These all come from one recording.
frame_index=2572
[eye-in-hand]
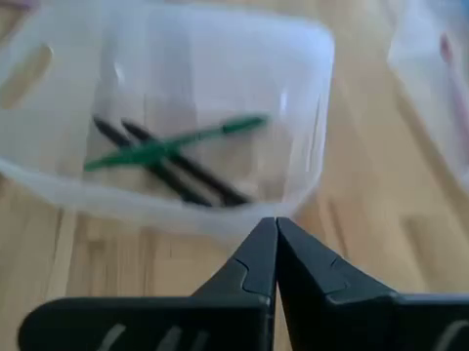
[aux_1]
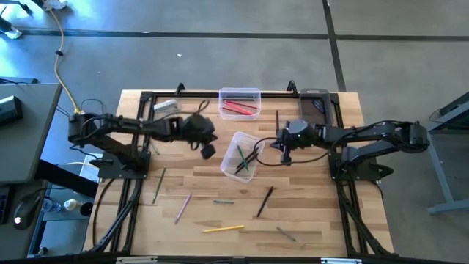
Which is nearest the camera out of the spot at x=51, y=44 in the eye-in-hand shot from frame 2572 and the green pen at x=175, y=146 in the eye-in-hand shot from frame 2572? green pen at x=175, y=146 in the eye-in-hand shot from frame 2572
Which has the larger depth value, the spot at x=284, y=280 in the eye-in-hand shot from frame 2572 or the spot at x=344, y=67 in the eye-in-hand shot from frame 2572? spot at x=344, y=67 in the eye-in-hand shot from frame 2572
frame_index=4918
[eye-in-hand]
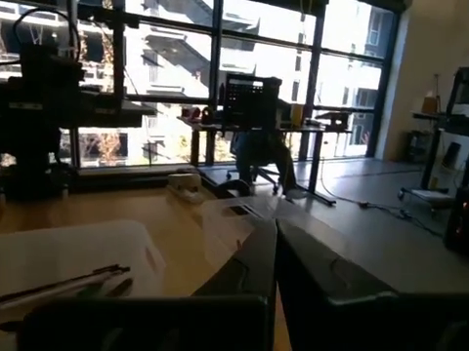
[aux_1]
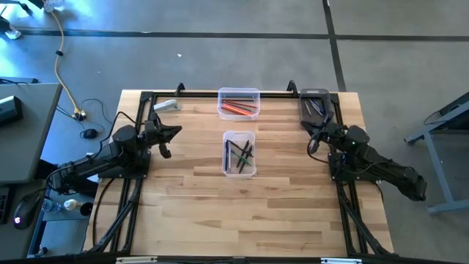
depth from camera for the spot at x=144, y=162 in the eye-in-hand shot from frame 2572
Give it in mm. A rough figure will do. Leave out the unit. 242
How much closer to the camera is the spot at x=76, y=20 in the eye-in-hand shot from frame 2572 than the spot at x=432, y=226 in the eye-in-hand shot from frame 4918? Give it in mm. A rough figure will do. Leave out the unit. 2528
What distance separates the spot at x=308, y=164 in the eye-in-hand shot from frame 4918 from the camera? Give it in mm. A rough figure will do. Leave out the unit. 4349
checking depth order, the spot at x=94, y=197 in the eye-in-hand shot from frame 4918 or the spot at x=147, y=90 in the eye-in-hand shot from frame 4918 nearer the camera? spot at x=94, y=197 in the eye-in-hand shot from frame 4918
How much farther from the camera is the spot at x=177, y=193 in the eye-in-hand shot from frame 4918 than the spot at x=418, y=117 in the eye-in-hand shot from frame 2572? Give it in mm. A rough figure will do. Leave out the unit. 470
